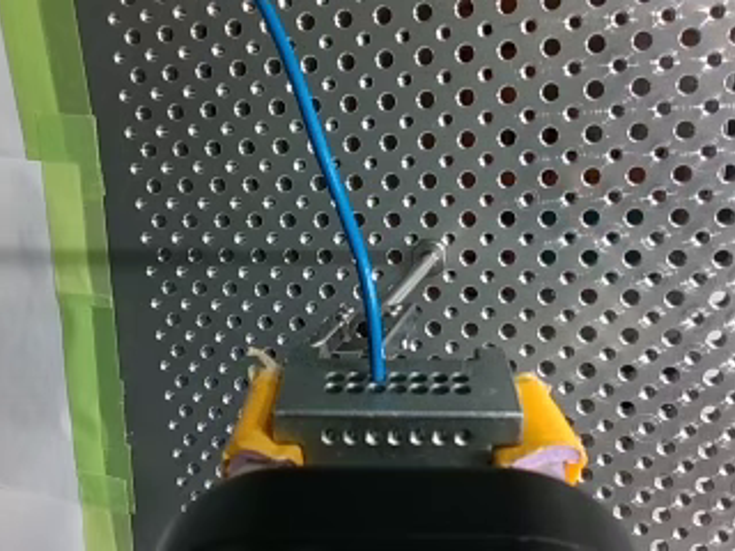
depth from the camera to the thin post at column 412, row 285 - 12.1 inches.
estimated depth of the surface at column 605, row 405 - 14.1 inches.
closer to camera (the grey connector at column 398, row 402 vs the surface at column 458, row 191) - The grey connector at column 398, row 402.
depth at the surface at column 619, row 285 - 13.4 inches.
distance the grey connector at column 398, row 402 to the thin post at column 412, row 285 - 7.8 inches.
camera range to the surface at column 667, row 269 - 13.1 inches.
